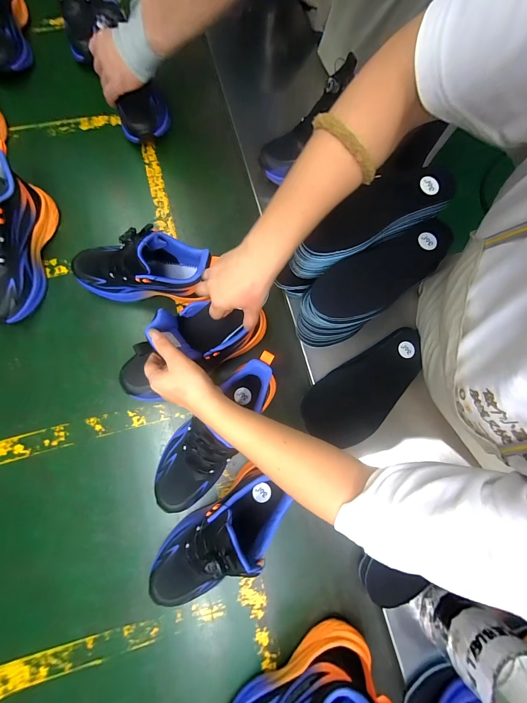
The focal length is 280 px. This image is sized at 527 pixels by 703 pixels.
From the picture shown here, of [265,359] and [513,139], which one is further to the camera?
[265,359]

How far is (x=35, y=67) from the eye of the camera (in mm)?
627

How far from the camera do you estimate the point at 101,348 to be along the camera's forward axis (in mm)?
501

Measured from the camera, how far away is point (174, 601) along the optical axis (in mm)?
373

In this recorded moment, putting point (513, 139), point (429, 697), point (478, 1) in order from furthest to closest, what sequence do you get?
1. point (429, 697)
2. point (513, 139)
3. point (478, 1)

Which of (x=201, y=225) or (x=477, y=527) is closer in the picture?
(x=477, y=527)

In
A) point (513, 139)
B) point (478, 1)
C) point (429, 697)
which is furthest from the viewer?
point (429, 697)

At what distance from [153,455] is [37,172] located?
565mm

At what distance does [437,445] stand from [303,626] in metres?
0.339

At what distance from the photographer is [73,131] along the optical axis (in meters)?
0.584

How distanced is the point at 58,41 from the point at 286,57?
714mm

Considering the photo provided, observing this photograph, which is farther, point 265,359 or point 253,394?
point 253,394

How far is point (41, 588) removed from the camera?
0.408 m

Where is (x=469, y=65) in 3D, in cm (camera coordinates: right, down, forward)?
(13.3, -18.5, 18.3)

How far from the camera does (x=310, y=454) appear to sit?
27.0 centimetres

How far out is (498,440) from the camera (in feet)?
0.789

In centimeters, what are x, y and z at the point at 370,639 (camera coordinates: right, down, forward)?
(15.6, 41.9, 41.2)

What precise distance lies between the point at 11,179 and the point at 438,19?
577 mm

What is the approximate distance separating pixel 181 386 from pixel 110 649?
16.18 inches

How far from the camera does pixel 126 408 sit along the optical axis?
0.468 meters

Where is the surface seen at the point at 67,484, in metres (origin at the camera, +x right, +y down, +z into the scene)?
(-0.308, 0.208, 0.444)

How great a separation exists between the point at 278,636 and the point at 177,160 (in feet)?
2.758

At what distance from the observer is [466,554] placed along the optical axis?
0.618 ft
